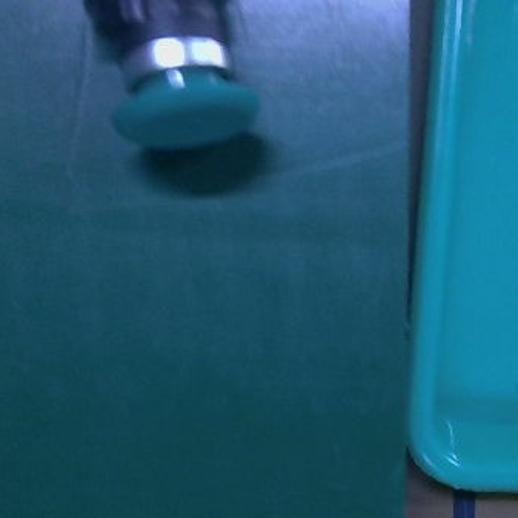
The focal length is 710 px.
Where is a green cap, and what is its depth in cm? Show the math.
Pixel: (183, 108)
Opposite edges: (117, 108), (257, 108)
Apparent span = 257 − 117 = 140 px
Real span ≈ 3.8 cm
Distance from the camera = focal length × real span ÷ apparent span = 710 × 3.8 ÷ 140 = 19.3 cm
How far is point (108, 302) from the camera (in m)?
0.204
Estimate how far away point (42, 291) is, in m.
0.200
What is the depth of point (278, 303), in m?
0.213
